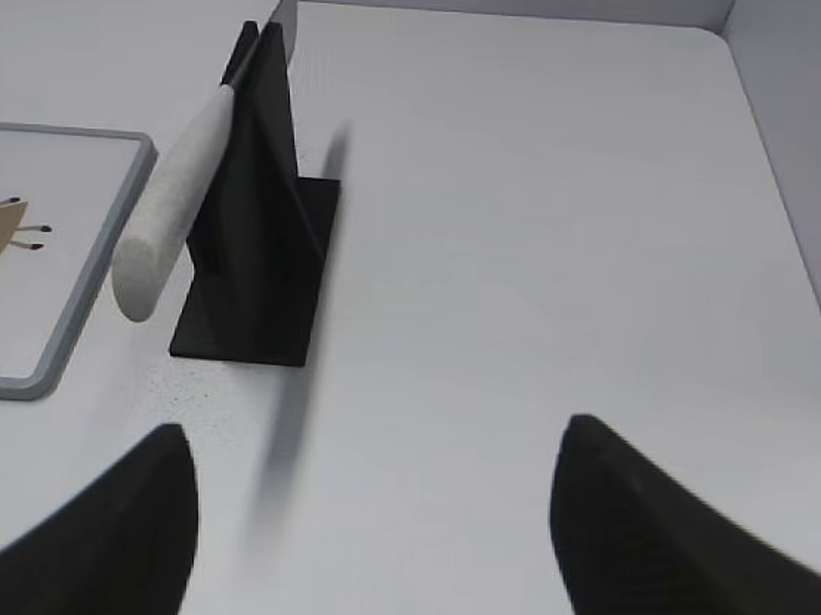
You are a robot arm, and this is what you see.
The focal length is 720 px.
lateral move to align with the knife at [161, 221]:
left 7.9 centimetres
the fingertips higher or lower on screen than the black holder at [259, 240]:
lower
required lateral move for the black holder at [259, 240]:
left
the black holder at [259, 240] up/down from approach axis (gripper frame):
down 4.8 centimetres
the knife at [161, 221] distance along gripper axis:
16.8 centimetres
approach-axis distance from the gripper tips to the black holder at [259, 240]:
28.4 centimetres
